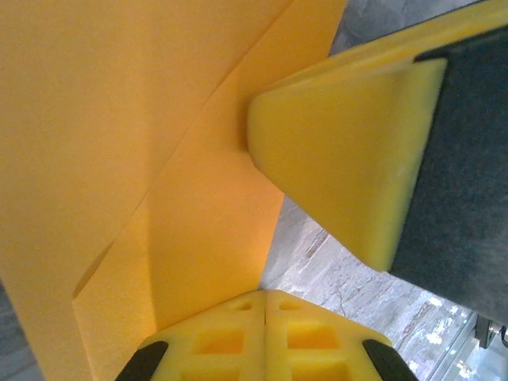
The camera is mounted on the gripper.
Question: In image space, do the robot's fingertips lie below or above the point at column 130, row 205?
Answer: Below.

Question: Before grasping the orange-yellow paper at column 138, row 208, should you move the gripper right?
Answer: No.

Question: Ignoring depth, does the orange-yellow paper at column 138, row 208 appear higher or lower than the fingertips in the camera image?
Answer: Higher.

